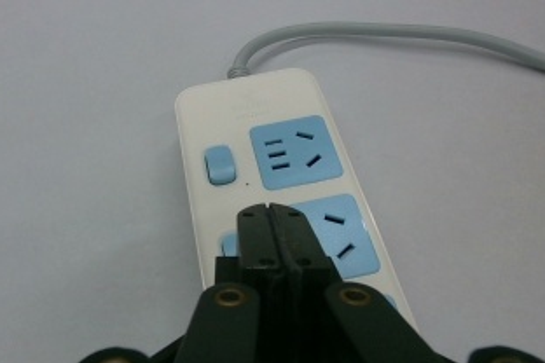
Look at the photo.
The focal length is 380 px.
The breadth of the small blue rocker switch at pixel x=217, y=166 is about 1.2 centimeters.
